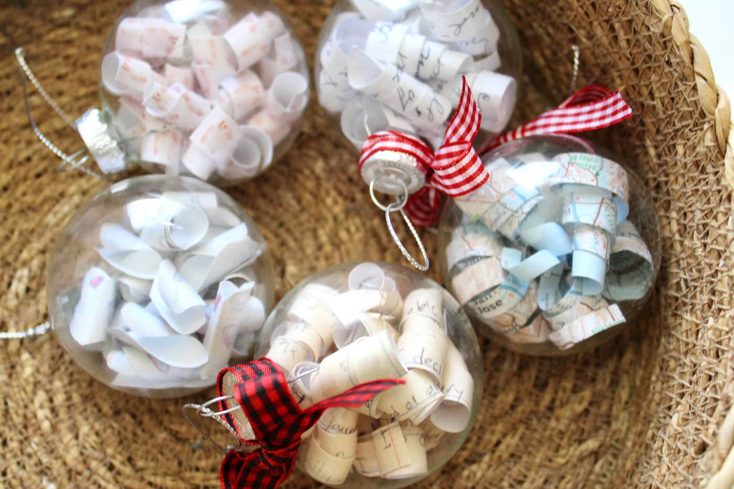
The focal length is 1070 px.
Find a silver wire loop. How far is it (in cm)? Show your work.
Position in the image: (61, 112)
Opposite edges: (15, 49), (105, 180)
Span in pixels = sqrt((105 - 15)^2 + (180 - 49)^2) = 159 px
Actual span ≈ 5.9 cm
Distance from the camera = focal length * actual span / span in pixels = 1070 * 5.9 / 159 = 39.7 cm
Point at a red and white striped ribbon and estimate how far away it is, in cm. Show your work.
Position in the image: (574, 116)
Opposite edges: (480, 151), (624, 100)
Span in pixels = sqrt((624 - 480)^2 + (151 - 100)^2) = 153 px
Actual span ≈ 5.3 cm
Distance from the camera = focal length * actual span / span in pixels = 1070 * 5.3 / 153 = 37.1 cm
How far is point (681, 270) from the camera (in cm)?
35.6
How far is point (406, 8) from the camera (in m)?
0.36
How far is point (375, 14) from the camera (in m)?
0.36
